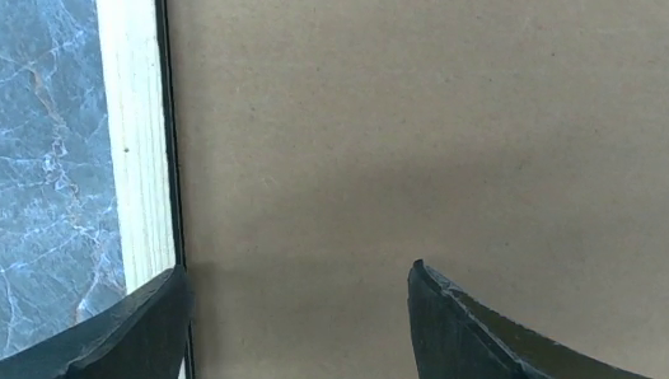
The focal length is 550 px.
Query: Q: distance between the surface at (551, 221) and the surface at (211, 167) (m)?
Result: Around 0.102 m
Query: does the camera sit more than 0.3 m from the surface at (82, 13)
Result: No
Query: What distance separates the surface at (551, 221) from the camera (m)?
Result: Around 0.168 m
Query: What's the camera depth reading for the surface at (232, 237) (m)?
Result: Around 0.159 m
Query: distance camera the surface at (211, 167)
(in m)
Result: Around 0.154 m
Query: How far does the surface at (272, 298) lie from the point of view of this shot (m)?
Result: Around 0.165 m
Query: Estimate depth: the surface at (5, 256). (in m)
Result: Around 0.165 m
Query: Calculate the distance from the surface at (99, 111) to the surface at (5, 256). (in m)
Result: Around 0.056 m
